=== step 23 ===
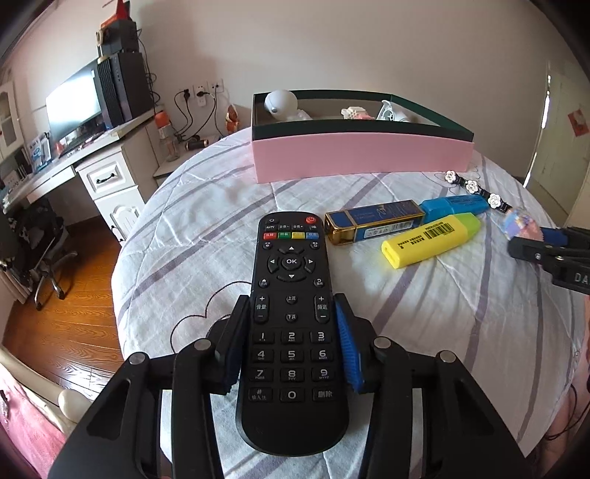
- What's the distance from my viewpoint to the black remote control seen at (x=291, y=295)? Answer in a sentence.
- Along the camera's viewing axis, the black remote control seen at (x=291, y=295) is 112 millimeters out.
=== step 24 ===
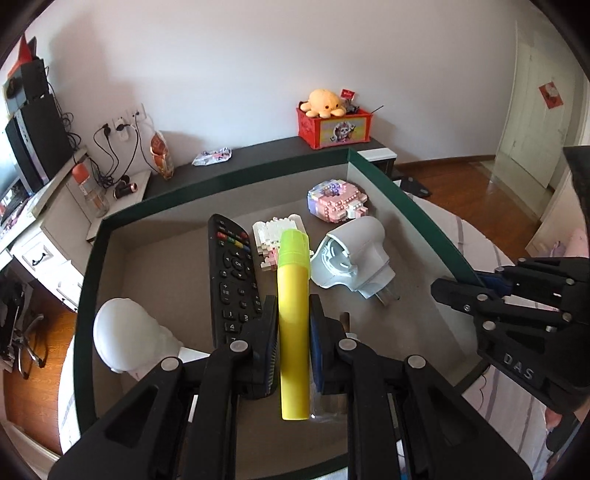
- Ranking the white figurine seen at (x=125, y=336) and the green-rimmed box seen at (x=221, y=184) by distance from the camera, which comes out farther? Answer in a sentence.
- In terms of distance to the camera, between the white figurine seen at (x=125, y=336) and the green-rimmed box seen at (x=221, y=184) the larger belongs to the green-rimmed box.
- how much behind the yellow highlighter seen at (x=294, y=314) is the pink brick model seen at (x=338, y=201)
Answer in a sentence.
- With the yellow highlighter seen at (x=294, y=314) set to zero depth, the pink brick model seen at (x=338, y=201) sits at 115 millimeters.
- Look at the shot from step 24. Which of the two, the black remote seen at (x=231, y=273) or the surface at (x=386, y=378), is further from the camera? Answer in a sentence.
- Between the surface at (x=386, y=378) and the black remote seen at (x=231, y=273), the one that lies farther from the camera is the black remote seen at (x=231, y=273).
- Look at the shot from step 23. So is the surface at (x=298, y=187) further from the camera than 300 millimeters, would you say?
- No
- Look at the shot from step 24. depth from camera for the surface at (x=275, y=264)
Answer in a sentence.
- Looking through the camera, the surface at (x=275, y=264) is about 176 millimeters away.
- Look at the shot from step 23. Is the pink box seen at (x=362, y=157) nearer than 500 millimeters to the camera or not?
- Yes
